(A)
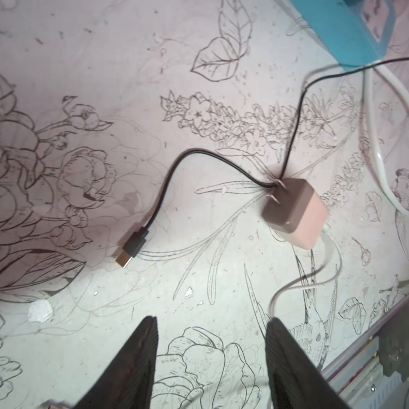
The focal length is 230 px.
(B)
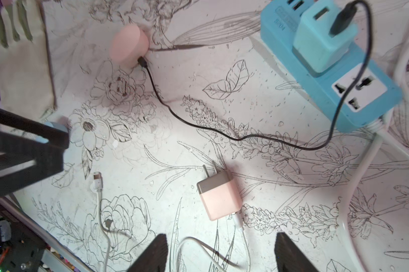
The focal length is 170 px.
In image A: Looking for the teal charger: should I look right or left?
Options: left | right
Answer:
right
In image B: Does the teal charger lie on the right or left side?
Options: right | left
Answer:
right
